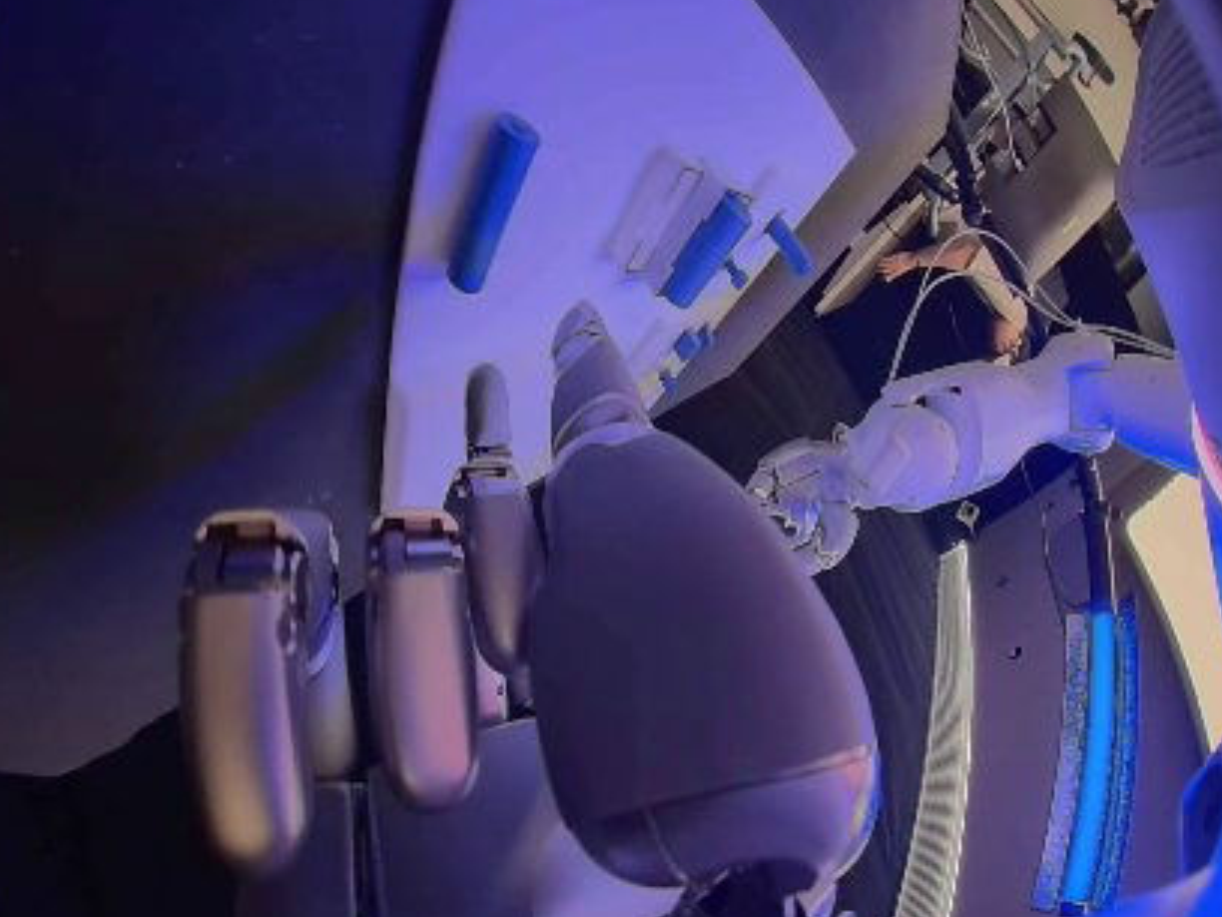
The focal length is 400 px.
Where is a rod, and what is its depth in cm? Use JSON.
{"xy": [489, 202], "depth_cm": 10.7}
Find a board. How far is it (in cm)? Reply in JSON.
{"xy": [585, 61], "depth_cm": 9.9}
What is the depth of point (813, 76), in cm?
16.0
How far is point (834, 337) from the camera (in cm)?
211.5
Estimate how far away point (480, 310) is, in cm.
16.8
